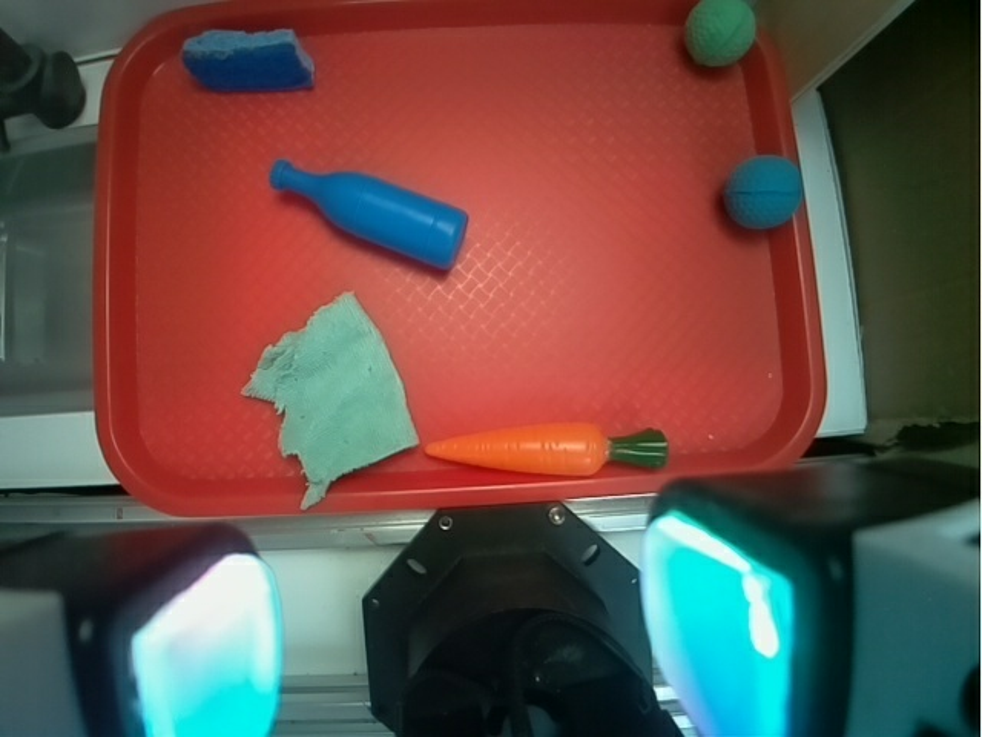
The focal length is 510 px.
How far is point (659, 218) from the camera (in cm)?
30.2
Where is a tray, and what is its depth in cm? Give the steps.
Position in the image: (614, 306)
Edge pixels: (96, 262), (809, 243)
Size in pixels = √((809 - 96)² + (262 - 243)²) = 713 px
Actual size ≈ 41.7 cm
Depth = focal length × actual size / size in pixels = 510 × 41.7 / 713 = 29.8 cm
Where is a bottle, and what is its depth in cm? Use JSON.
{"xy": [375, 214], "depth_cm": 27.7}
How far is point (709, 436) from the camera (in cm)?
29.3
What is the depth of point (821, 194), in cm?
30.3
